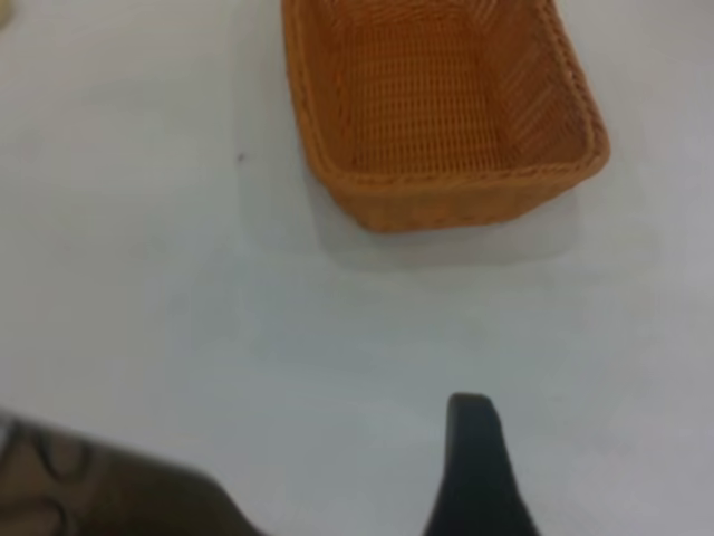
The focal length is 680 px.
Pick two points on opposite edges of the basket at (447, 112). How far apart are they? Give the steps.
Real size ≈ 20.0 cm
Edges: (297, 116), (599, 116)
Size in pixels = 599 - 297 = 302 px
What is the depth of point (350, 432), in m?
0.436
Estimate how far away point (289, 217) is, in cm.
52.3
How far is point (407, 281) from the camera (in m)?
0.493
